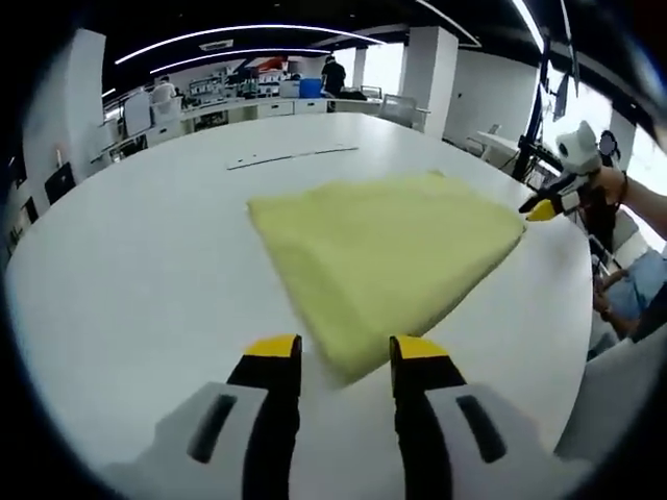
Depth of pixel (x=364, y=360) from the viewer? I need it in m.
Its depth is about 0.127 m.
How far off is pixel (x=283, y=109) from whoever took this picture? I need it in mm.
Estimated at 1920 mm.
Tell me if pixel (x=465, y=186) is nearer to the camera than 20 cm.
no
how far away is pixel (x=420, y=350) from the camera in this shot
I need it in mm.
Close to 96 mm.
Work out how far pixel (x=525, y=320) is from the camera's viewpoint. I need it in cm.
Approximately 15.1 cm.
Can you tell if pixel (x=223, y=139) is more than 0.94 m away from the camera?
no
